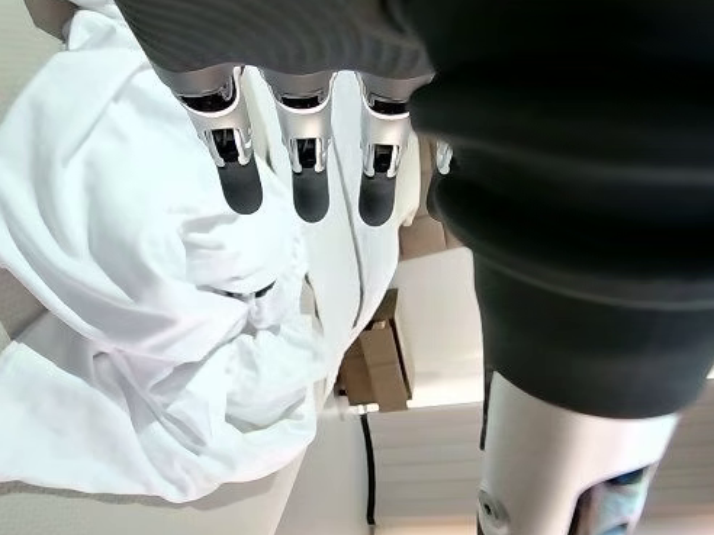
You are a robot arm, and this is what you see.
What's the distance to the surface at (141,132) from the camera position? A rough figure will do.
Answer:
10 inches
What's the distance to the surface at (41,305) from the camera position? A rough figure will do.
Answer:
9 inches
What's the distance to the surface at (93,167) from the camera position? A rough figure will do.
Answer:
9 inches
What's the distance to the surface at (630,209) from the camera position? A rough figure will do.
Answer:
2 inches
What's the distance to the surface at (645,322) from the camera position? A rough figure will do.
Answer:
2 inches
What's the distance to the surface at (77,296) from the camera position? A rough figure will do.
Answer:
8 inches
